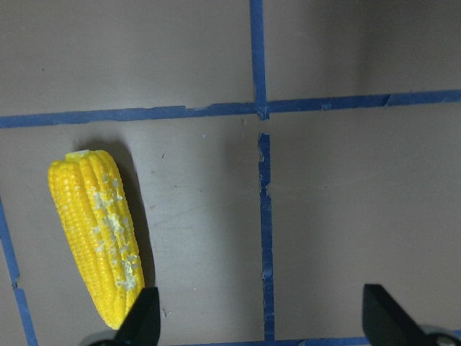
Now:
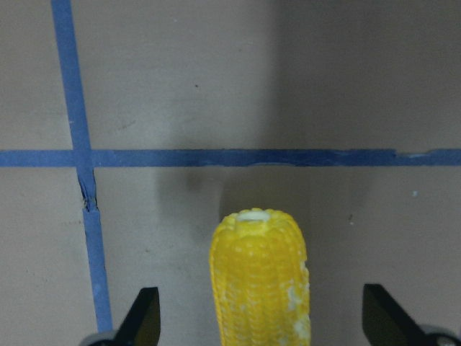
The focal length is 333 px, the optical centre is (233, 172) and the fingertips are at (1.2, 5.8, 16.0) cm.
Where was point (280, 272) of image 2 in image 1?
[86, 182]
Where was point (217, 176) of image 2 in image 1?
[67, 132]
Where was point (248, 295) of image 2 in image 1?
[66, 198]
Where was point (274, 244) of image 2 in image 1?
[81, 165]
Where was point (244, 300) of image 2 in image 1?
[65, 202]
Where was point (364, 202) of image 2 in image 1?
[170, 144]
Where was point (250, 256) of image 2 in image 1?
[65, 173]
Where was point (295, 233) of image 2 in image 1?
[101, 160]
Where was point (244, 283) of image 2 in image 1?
[63, 191]
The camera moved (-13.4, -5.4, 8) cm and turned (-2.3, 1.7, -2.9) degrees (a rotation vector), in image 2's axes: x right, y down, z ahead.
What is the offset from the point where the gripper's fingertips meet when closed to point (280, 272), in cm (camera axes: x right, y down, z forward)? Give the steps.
Same point in image 1: (86, 182)
Lens distortion: small
Without the rotation = (86, 182) rotated by (2.3, -1.7, 2.9) degrees = (74, 161)
Shift in x = 74 - 280 = -206 px
Pixels from centre = 74 - 233 = -159 px
Depth = (focal length * move right - pixels from centre * move ahead) / shift = (333 * (-13.4) - (-159) * 8) / (-206) = (-4462.2 - (-1272)) / (-206) = -3190.2 / (-206) = 15.5 cm
Right of the camera = (x - centre x) * depth / focal length = (280 - 233) * 15.5 / 333 = 2.2 cm
Down from the camera = (y - centre y) * depth / focal length = (272 - 172) * 15.5 / 333 = 4.7 cm
From the fingertips = (right, down, depth) - fingertips = (2.2, 4.7, 15.5) - (1.2, 5.8, 16.0) = (1.0, -1.1, -0.5) cm
Between the fingers? maybe
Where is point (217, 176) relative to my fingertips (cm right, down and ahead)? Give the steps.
Same point in image 1: (67, 132)
Lens distortion: small
Without the rotation = (67, 132) rotated by (2.3, -1.7, 2.9) degrees = (56, 109)
Shift in x = 56 - 217 = -161 px
Pixels from centre = 56 - 233 = -177 px
Depth = (focal length * move right - pixels from centre * move ahead) / shift = (333 * (-13.4) - (-177) * 8) / (-161) = (-4462.2 - (-1416)) / (-161) = -3046.2 / (-161) = 18.9 cm
Right of the camera = (x - centre x) * depth / focal length = (217 - 233) * 18.9 / 333 = -0.9 cm
Down from the camera = (y - centre y) * depth / focal length = (176 - 172) * 18.9 / 333 = 0.2 cm
From the fingertips = (right, down, depth) - fingertips = (-0.9, 0.2, 18.9) - (1.2, 5.8, 16.0) = (-2.1, -5.6, 2.9) cm
Between the fingers? no
